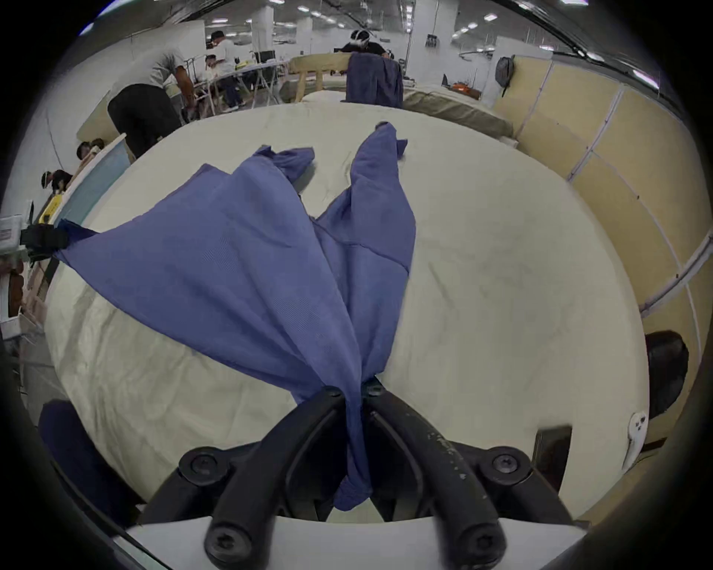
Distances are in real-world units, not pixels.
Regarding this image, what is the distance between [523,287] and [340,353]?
0.26 metres

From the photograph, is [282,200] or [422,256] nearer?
[282,200]

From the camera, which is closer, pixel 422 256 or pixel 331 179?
pixel 422 256

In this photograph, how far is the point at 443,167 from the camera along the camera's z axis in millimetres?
367

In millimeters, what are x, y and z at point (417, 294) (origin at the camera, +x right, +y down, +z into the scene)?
(64, 9, 215)

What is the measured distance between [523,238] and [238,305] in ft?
1.36

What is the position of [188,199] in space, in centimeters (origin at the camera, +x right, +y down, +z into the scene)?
(-24.9, -12.8, 23.0)

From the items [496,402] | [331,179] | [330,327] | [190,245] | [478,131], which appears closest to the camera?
[330,327]

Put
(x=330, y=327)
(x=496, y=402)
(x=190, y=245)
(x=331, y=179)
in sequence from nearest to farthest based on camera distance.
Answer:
(x=330, y=327), (x=496, y=402), (x=190, y=245), (x=331, y=179)

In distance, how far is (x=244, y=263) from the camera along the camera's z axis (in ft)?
0.56

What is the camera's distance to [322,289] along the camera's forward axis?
152 mm

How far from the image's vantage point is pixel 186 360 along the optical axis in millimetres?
159

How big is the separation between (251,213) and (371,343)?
0.562ft

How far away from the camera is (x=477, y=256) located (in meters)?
0.25

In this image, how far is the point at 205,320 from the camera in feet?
0.50

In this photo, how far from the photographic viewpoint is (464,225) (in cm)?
27.7

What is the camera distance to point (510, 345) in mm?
190

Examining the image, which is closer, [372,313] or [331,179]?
[372,313]

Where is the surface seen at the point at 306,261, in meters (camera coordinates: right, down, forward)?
(-0.040, -0.019, 0.163)

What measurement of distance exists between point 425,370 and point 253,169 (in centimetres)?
28.6

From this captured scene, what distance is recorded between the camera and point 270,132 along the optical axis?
431 mm

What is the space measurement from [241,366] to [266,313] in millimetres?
54

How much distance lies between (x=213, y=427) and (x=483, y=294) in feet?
1.04
